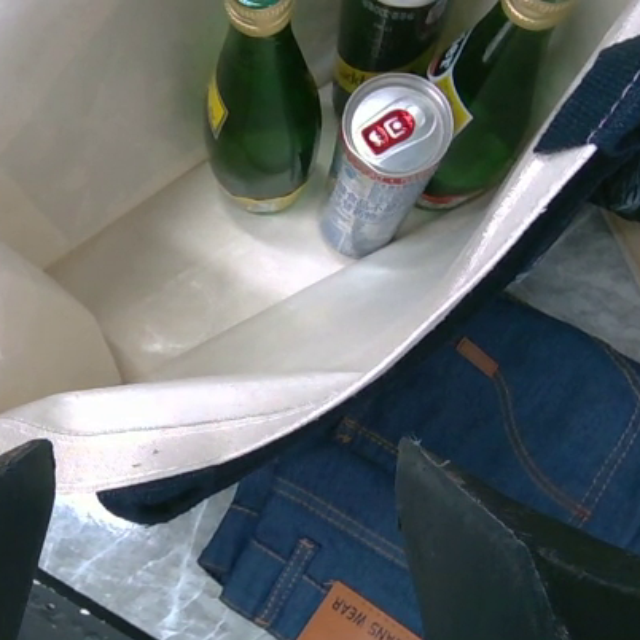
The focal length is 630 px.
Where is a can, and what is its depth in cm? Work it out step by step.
Pixel: (395, 136)
Edge pixels: (337, 139), (422, 189)
Size in pixels = √((422 − 337)² + (189 − 139)²) = 99 px
Real size ≈ 5.0 cm
Distance = focal length × real size ÷ size in pixels = 630 × 5.0 ÷ 99 = 31.8 cm
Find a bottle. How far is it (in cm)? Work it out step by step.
Pixel: (265, 118)
Edge pixels: (207, 106), (319, 106)
Size in pixels = 319 − 207 = 112 px
Real size ≈ 5.9 cm
Distance = focal length × real size ÷ size in pixels = 630 × 5.9 ÷ 112 = 33.2 cm
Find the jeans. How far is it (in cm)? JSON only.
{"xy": [575, 430], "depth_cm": 37.6}
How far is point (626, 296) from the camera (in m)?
0.412
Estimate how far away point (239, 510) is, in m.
0.387
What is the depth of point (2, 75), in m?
0.245
